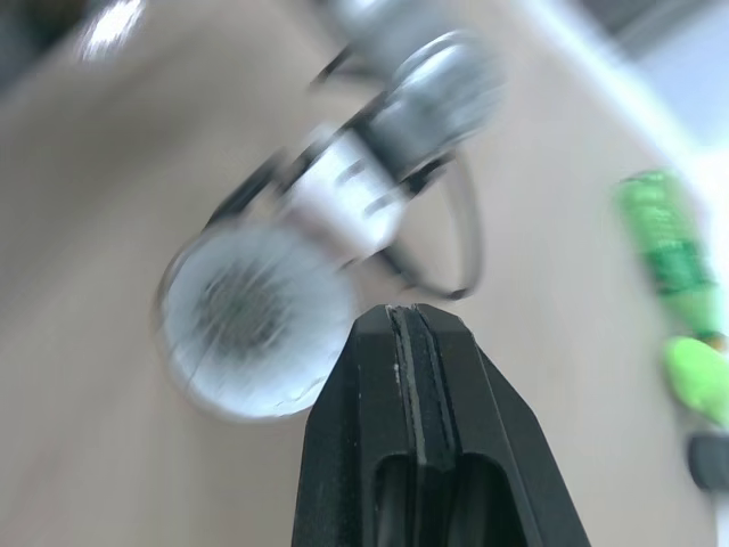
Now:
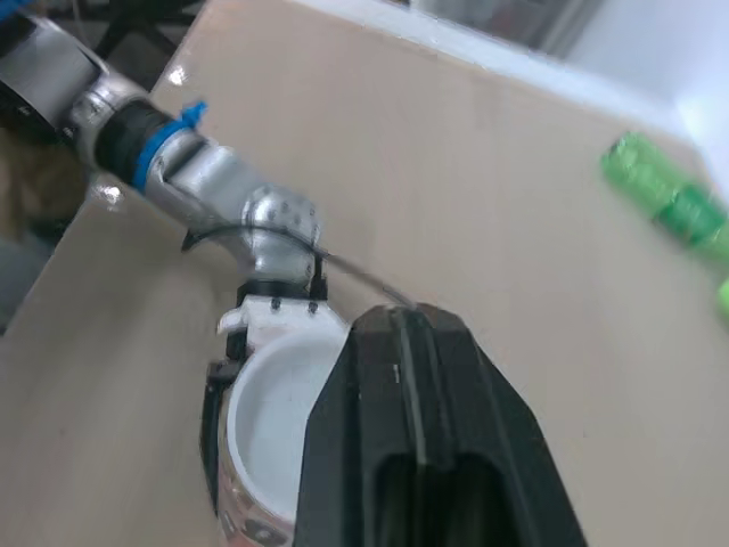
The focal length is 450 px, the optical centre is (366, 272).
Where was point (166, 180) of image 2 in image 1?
moved
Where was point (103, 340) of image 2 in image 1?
[77, 177]
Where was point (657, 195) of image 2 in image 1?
[656, 240]
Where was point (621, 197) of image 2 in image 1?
[622, 229]
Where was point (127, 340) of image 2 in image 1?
[103, 186]
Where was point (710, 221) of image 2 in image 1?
[689, 279]
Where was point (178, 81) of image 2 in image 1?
out of view
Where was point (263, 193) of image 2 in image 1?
moved
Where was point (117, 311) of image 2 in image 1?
[102, 152]
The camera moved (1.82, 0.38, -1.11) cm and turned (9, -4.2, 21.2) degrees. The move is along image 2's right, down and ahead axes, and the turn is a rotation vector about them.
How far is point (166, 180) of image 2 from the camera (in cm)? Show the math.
Match in image 1: it moved, so can't triangulate
Depth by eye ~ 27.8 cm
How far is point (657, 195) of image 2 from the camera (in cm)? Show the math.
Match in image 1: (656, 240)
Lens distortion: small
Corrected for the turn = (656, 240) rotated by (-9, 4.2, -21.2) degrees = (679, 197)
Disparity in x = 679 - 657 = 22 px
Pixels from centre = 679 - 366 = 313 px
Depth = (focal length * move right - pixels from centre * move ahead) / disparity = (450 * 1.82 - 313 * (-1.11)) / 22 = (819 - (-347.43)) / 22 = 1166.43 / 22 = 53.0 cm
